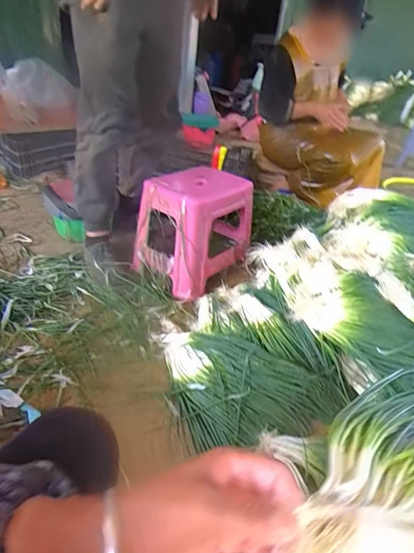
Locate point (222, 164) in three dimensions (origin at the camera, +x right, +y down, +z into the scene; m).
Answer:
(0.080, -0.561, 1.953)

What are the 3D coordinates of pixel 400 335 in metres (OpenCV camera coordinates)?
(0.461, 0.142, 0.929)

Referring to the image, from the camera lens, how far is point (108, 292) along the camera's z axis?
1.169 meters

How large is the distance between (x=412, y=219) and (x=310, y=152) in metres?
0.704

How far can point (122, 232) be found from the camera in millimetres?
1529

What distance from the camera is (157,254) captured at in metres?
1.243

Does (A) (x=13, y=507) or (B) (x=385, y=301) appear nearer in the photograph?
(A) (x=13, y=507)

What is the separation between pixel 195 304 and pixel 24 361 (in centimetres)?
48.1

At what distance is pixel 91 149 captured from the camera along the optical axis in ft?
3.542

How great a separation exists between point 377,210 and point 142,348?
2.586ft

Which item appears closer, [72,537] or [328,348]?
[72,537]

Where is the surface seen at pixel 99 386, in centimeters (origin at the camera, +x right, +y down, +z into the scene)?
(-25.0, 25.6, 90.2)

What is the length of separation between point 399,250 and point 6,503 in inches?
41.06

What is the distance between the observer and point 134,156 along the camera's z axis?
1324 millimetres

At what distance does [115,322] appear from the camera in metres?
1.064

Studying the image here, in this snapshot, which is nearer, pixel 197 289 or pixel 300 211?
pixel 197 289

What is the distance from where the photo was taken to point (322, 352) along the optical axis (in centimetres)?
94.8

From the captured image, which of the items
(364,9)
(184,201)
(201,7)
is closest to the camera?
(184,201)

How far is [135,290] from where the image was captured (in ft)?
3.925

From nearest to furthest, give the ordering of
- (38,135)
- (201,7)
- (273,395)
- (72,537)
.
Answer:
(72,537) < (273,395) < (201,7) < (38,135)

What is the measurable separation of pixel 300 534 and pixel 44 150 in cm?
192.6

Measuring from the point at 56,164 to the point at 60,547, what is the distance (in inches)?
74.34

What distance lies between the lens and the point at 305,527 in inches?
9.00
